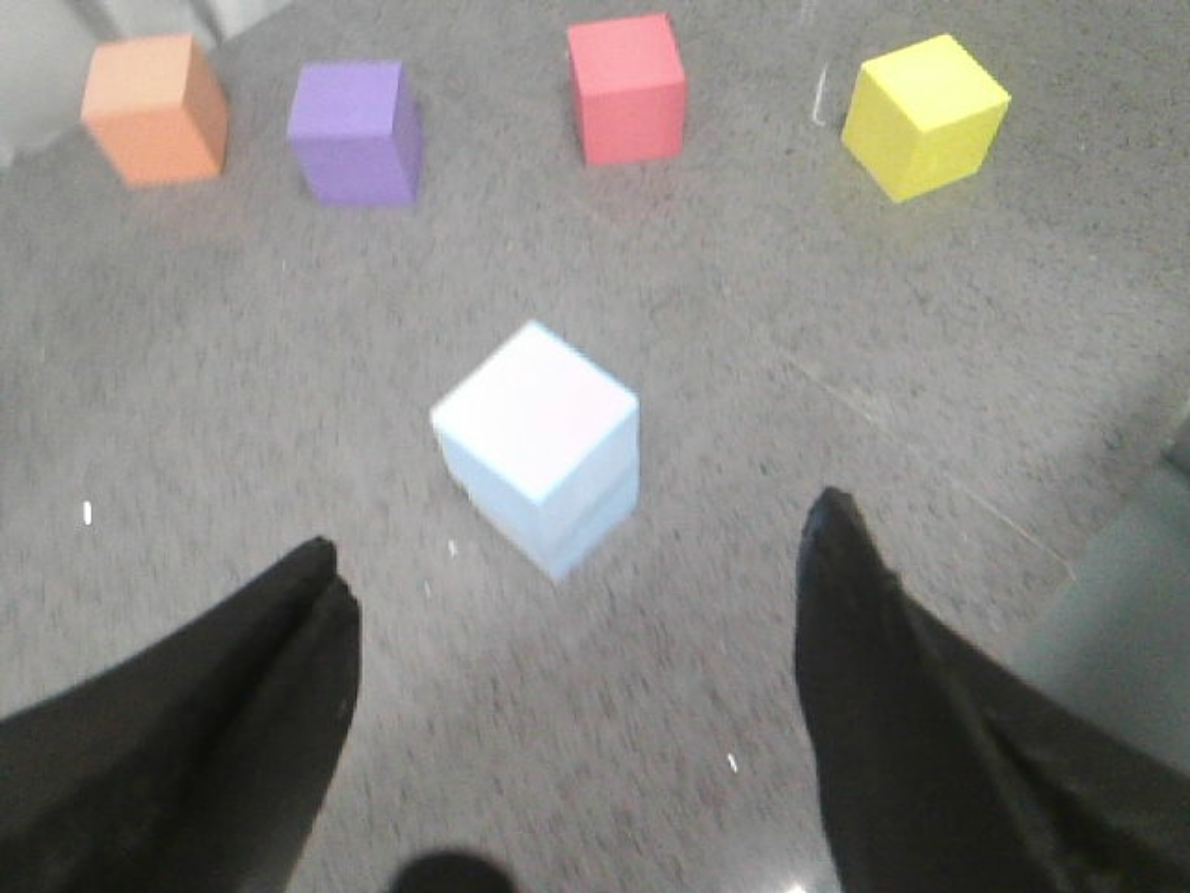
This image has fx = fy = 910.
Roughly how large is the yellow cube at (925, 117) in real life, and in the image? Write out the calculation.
Actual span ≈ 9.2 cm
Endpoints: (875, 58), (971, 172)
Span in the image = sqrt((971 - 875)^2 + (172 - 58)^2) = 149 px
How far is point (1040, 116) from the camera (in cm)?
58.6
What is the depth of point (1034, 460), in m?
0.469
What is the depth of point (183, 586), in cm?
44.8
